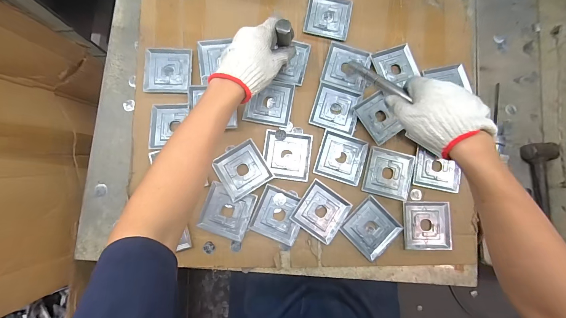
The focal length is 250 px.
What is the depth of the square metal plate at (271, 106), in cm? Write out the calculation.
Endpoints: (245, 104), (290, 112)
Real span ≈ 9.1 cm
Span in the image = √((290 - 245)² + (112 - 104)²) = 46 px
Depth = focal length × real span / span in the image = 250 × 9.1 / 46 = 49.5 cm
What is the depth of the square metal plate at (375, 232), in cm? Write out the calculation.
Endpoints: (353, 211), (388, 246)
Real span ≈ 9.4 cm
Span in the image = √((388 - 353)² + (246 - 211)²) = 49 px
Depth = focal length × real span / span in the image = 250 × 9.4 / 49 = 48.0 cm
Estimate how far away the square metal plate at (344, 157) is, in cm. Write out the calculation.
Endpoints: (319, 151), (364, 164)
Real span ≈ 9.2 cm
Span in the image = √((364 - 319)² + (164 - 151)²) = 47 px
Depth = focal length × real span / span in the image = 250 × 9.2 / 47 = 48.9 cm
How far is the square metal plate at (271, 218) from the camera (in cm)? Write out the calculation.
Endpoints: (288, 191), (269, 238)
Real span ≈ 9.5 cm
Span in the image = √((288 - 269)² + (238 - 191)²) = 51 px
Depth = focal length × real span / span in the image = 250 × 9.5 / 51 = 46.6 cm
